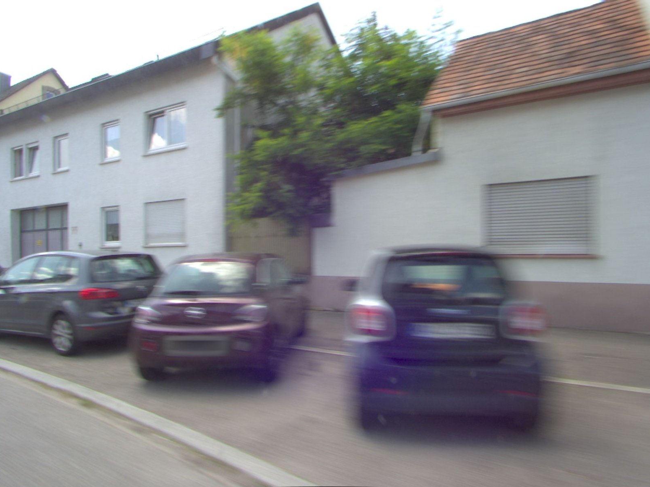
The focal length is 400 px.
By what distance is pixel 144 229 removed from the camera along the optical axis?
522 inches

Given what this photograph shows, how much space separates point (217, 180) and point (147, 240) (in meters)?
3.59

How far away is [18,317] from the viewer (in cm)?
651

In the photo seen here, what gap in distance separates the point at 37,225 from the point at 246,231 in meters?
11.8

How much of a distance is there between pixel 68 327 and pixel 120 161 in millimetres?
9507

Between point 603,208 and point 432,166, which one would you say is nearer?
point 603,208

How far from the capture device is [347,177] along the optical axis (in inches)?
374

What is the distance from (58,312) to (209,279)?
291 cm

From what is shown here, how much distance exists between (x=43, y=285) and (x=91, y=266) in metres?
0.98

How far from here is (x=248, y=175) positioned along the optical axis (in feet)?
32.9

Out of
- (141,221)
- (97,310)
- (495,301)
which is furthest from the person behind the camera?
(141,221)

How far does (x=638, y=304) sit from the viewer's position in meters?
6.70

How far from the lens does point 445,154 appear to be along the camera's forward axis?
8.36 meters

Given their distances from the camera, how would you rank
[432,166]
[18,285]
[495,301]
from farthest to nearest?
[432,166] > [18,285] > [495,301]

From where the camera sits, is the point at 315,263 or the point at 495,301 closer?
the point at 495,301

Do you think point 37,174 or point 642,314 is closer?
point 642,314

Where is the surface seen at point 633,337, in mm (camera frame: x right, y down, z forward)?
(5041, 1482, 6494)

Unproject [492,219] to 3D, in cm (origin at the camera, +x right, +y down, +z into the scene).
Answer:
(333, -46, 792)

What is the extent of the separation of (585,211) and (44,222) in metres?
19.3

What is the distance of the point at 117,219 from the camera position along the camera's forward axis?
14.2 meters

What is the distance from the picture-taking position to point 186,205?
1231 cm

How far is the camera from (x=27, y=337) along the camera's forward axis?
7.14m

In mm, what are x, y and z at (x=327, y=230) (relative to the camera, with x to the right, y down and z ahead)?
(64, -303, 9785)
